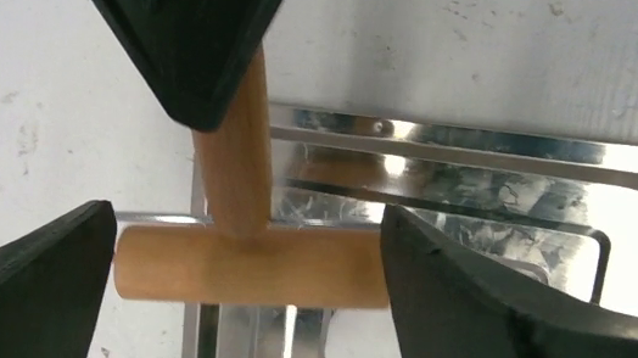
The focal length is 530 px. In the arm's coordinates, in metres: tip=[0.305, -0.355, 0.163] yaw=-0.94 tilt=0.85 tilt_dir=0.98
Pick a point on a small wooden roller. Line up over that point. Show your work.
Small wooden roller: pixel (246, 262)
Where the gripper would land: (266, 203)
Error right in the picture ≈ -0.011 m
Error up in the picture ≈ -0.023 m
Picture right, in the arm's axes = (cos(yaw), sin(yaw)) = (cos(-0.94), sin(-0.94)) = (0.590, -0.808)
Picture up, in the arm's axes = (-sin(yaw), cos(yaw)) = (0.808, 0.590)
Move = error right × picture right + error up × picture up = -0.011 × (0.590, -0.808) + (-0.023) × (0.808, 0.590) = (-0.025, -0.005) m
New position = tip + move = (0.305, -0.355) + (-0.025, -0.005) = (0.280, -0.360) m
Distance to move = √((-0.025)² + (-0.005)²) = 0.025 m
Lined up already (within 0.02 m)? 0.025 ≥ 0.02, so no
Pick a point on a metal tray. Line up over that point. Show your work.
Metal tray: pixel (605, 214)
Where the gripper would land: (266, 203)
Error right in the picture ≈ 0.120 m
Error up in the picture ≈ -0.021 m
Picture right, in the arm's axes = (cos(yaw), sin(yaw)) = (cos(-0.94), sin(-0.94)) = (0.590, -0.808)
Picture up, in the arm's axes = (-sin(yaw), cos(yaw)) = (0.808, 0.590)
Move = error right × picture right + error up × picture up = 0.120 × (0.590, -0.808) + (-0.021) × (0.808, 0.590) = (0.054, -0.109) m
New position = tip + move = (0.305, -0.355) + (0.054, -0.109) = (0.359, -0.464) m
Distance to move = √(0.054² + (-0.109)²) = 0.122 m
Lined up already (within 0.02 m)? 0.122 ≥ 0.02, so no
